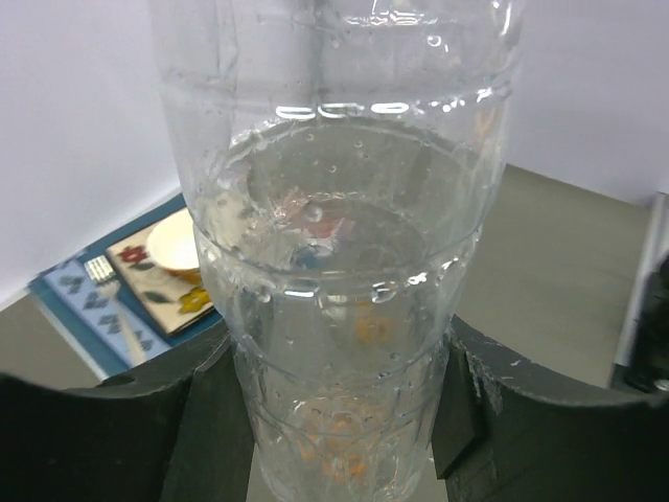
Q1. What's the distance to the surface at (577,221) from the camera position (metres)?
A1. I'd say 0.666 m.

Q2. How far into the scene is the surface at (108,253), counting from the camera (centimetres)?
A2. 60.5 cm from the camera.

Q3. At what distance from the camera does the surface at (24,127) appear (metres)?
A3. Somewhere near 0.526 m.

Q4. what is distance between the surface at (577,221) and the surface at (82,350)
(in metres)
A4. ~0.753 m

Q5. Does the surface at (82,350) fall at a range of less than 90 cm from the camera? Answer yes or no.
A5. yes

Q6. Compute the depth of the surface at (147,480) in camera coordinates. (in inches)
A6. Estimated at 2.5 in.

